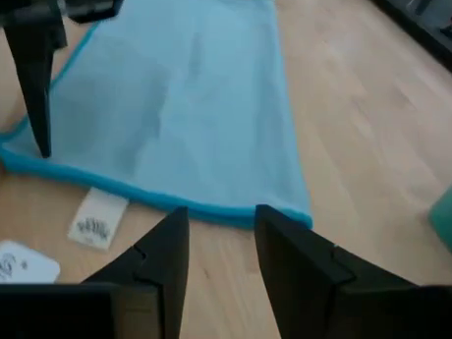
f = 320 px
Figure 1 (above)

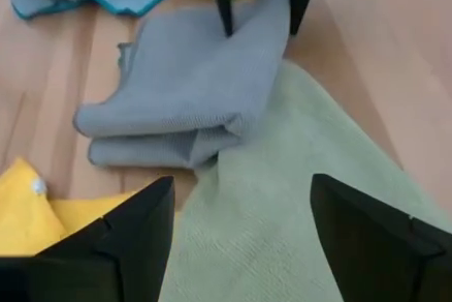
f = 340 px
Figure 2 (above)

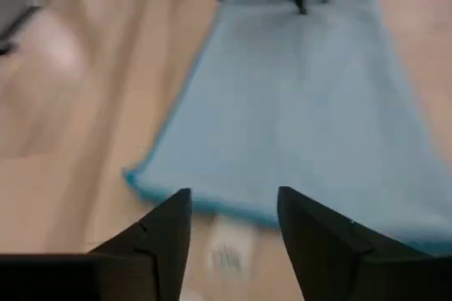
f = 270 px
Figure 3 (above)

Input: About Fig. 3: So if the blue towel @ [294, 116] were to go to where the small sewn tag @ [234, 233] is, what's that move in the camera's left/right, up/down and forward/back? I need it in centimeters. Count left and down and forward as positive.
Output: (5.7, 7.9, -6.2)
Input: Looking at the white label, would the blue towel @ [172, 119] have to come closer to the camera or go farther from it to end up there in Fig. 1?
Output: closer
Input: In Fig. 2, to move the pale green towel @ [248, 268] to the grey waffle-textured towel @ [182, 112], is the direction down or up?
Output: up
